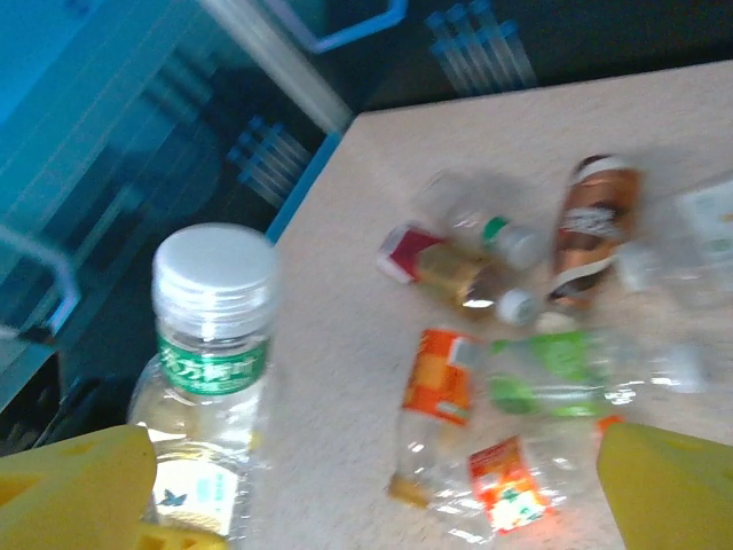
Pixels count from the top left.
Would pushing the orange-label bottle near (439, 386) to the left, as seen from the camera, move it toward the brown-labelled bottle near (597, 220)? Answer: No
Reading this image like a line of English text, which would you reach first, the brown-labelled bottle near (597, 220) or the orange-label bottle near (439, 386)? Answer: The orange-label bottle
